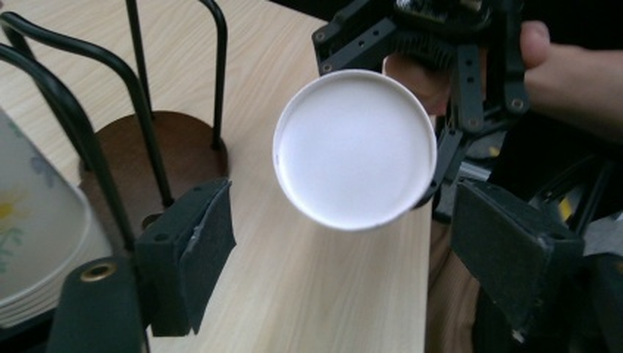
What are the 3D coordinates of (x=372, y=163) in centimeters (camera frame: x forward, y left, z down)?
(10.4, -2.0, -0.4)

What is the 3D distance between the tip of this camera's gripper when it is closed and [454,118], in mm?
79

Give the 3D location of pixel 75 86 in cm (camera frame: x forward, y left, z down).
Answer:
(29.3, 21.9, -8.4)

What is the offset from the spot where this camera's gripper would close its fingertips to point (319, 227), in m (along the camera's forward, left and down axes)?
(0.142, 0.003, 0.033)

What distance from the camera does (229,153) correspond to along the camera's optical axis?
283mm

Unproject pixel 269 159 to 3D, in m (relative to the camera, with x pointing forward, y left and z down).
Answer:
(0.289, 0.038, -0.016)

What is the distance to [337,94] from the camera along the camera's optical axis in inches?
4.17

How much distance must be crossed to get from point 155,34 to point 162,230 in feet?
1.257

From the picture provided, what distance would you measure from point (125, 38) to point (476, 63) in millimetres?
364

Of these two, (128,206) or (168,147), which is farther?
(168,147)

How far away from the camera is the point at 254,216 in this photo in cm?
24.9

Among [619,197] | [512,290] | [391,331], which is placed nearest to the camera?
[512,290]

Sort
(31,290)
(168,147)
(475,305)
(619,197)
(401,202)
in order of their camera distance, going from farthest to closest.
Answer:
1. (619,197)
2. (475,305)
3. (168,147)
4. (31,290)
5. (401,202)

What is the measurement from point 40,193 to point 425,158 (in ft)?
0.481

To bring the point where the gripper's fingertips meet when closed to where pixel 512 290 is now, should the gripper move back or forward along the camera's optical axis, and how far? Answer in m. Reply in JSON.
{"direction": "back", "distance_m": 0.043}

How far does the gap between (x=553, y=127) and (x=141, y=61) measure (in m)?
0.418

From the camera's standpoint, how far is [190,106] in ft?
1.013

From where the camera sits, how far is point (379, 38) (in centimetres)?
16.8

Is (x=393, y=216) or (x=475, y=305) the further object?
(x=475, y=305)

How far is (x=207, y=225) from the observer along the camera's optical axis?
77 mm

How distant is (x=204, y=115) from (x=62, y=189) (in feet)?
0.578

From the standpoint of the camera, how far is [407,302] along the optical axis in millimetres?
232

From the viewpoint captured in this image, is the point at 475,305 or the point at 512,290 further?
the point at 475,305

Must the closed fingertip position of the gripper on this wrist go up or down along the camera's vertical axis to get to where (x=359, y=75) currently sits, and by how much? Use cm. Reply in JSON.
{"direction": "up", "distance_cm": 4.0}

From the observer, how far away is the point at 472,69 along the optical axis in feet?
0.510

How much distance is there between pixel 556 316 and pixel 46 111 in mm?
353

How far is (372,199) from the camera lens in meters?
0.104
